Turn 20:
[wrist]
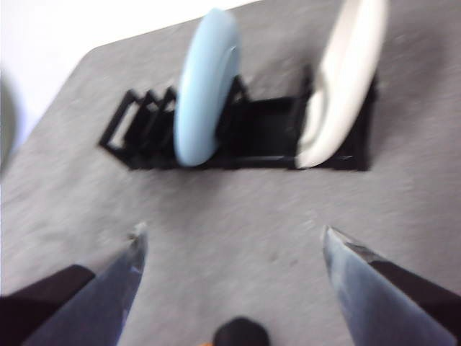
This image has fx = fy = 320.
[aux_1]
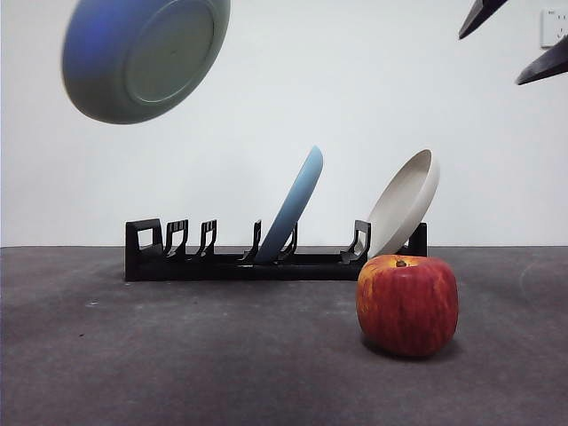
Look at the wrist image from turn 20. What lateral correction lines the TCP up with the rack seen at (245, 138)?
Right: 1.4 centimeters
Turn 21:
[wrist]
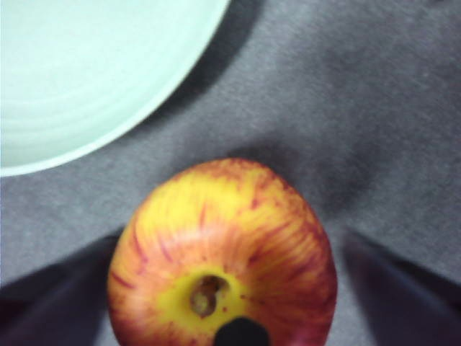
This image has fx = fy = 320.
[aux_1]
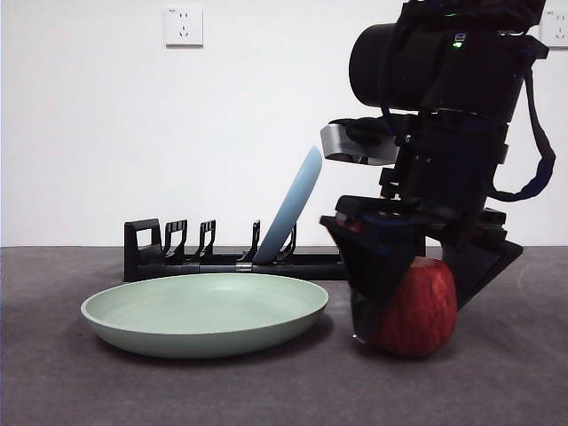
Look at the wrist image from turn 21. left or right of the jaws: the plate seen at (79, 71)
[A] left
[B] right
[A]
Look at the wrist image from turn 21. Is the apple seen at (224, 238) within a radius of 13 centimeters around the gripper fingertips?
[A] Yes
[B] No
[A]
